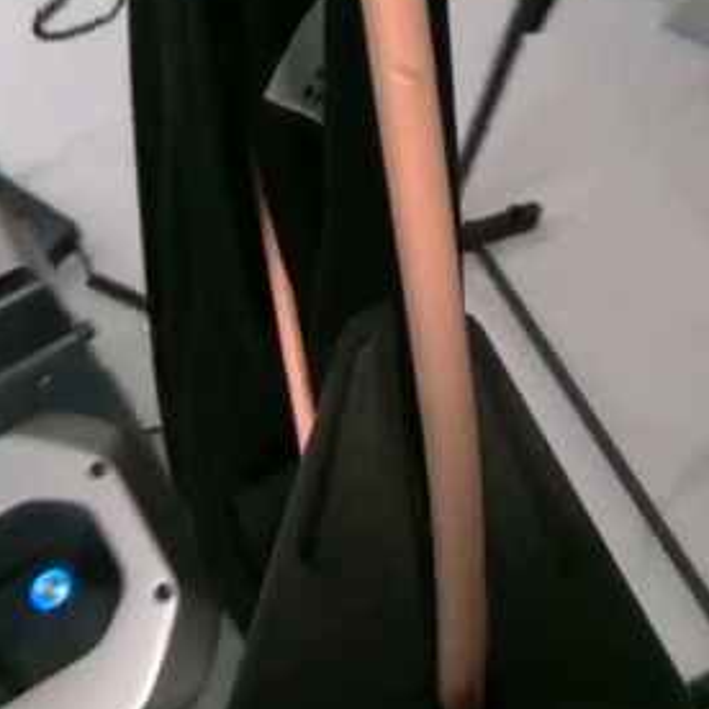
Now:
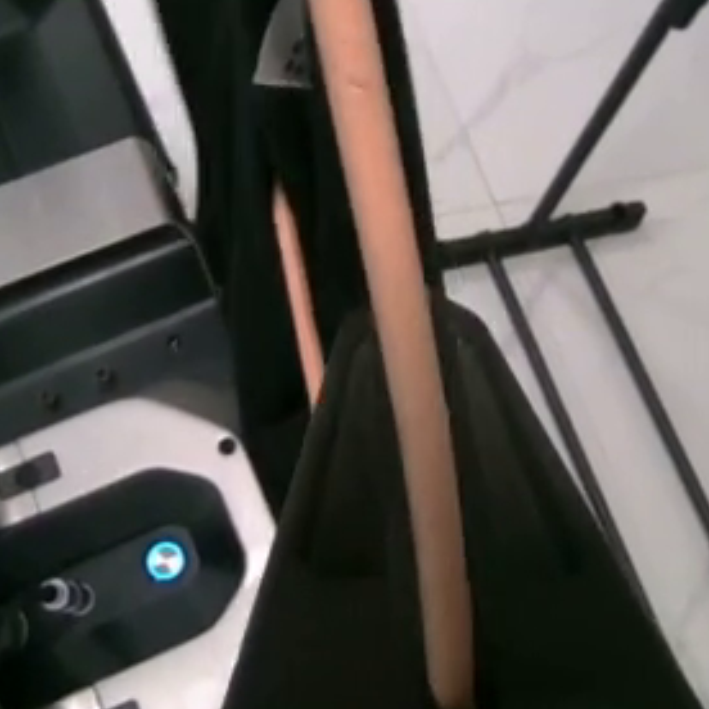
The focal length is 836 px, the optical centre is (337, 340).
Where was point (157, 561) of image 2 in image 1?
[43, 590]
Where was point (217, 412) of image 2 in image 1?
[86, 438]
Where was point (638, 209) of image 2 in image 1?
[534, 209]
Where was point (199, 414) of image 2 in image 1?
[68, 443]
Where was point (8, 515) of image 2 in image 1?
out of view
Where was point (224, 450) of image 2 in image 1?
[95, 474]
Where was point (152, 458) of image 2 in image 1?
[27, 491]
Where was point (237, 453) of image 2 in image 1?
[109, 475]
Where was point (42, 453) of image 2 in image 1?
out of view
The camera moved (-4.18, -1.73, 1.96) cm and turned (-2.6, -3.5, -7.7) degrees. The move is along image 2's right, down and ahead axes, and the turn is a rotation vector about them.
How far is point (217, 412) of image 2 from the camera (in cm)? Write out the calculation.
Same point in image 1: (86, 438)
Lens distortion: small
Without the rotation = (86, 438) rotated by (2.6, 3.5, 7.7) degrees = (133, 368)
Parallax in x = 133 − 217 = -84 px
Pixels from centre = 133 − 337 = -204 px
Depth = (focal length × move right − pixels from centre × move ahead) / parallax = (836 × (-4.18) − (-204) × 1.96) / (-84) = (-3494.48 − (-399.84)) / (-84) = -3094.64 / (-84) = 36.8 cm
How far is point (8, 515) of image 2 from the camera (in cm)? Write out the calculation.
Same point in image 1: out of view, so can't triangulate
Estimated depth ≈ 34.1 cm
